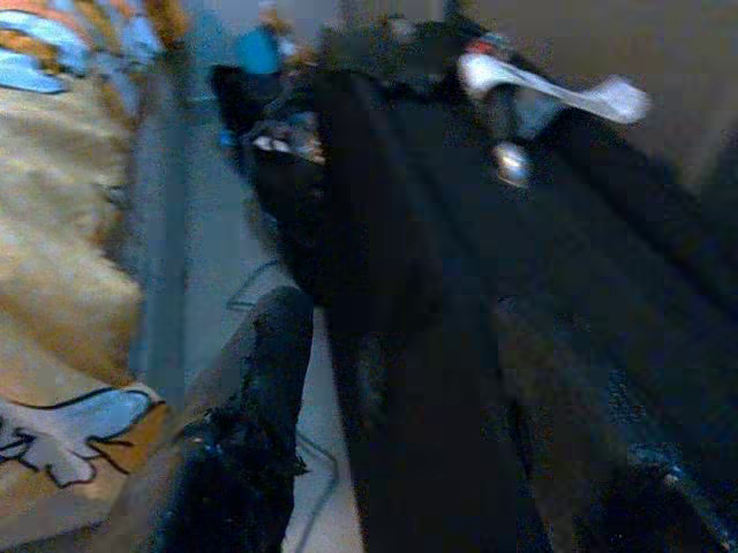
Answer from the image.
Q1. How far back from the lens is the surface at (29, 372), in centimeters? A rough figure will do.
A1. The surface at (29, 372) sits about 41 cm away.

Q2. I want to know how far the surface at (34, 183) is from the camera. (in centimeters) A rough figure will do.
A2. It's 44 cm away.

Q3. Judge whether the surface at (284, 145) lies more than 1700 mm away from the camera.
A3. no

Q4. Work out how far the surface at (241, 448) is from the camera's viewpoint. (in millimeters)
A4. 62 mm.

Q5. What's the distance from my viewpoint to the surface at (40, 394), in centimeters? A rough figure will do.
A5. I'd say 42 cm.

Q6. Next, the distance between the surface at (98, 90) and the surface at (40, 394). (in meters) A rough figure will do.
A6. roughly 0.41 m

